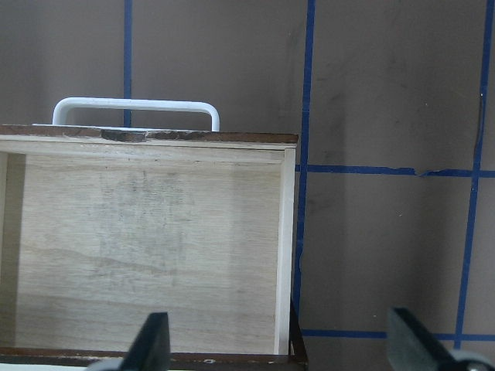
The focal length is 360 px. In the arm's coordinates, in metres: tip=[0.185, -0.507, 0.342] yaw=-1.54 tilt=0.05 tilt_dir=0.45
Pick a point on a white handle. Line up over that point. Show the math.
White handle: pixel (66, 104)
Going straight down, the gripper lands at: (265, 230)
Gap right in the image ≈ -0.194 m
Gap up in the image ≈ 0.131 m
Image right, in the arm's axes = (cos(yaw), sin(yaw)) = (cos(-1.54), sin(-1.54)) = (0.031, -1.000)
Image up, in the arm's axes = (-sin(yaw), cos(yaw)) = (1.000, 0.031)
Move = gap right × image right + gap up × image up = -0.194 × (0.031, -1.000) + 0.131 × (1.000, 0.031) = (0.125, 0.198) m
Target = tip + move = (0.185, -0.507) + (0.125, 0.198) = (0.310, -0.309) m
Length of the move = √(0.125² + 0.198²) = 0.234 m
Lined up to begin with (within 0.02 m)? 0.234 ≥ 0.02, so no
